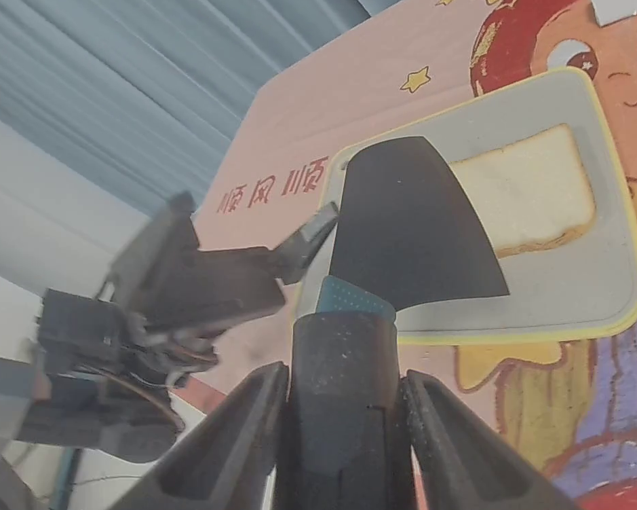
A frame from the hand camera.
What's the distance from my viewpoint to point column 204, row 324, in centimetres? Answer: Maybe 20.5 cm.
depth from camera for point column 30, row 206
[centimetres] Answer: It's roughly 254.9 cm from the lens.
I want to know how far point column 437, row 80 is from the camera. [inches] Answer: I'd say 12.2 in.
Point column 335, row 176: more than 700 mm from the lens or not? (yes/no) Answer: no
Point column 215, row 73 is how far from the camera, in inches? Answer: The depth is 52.6 in.
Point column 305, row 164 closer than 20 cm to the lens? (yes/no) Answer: no
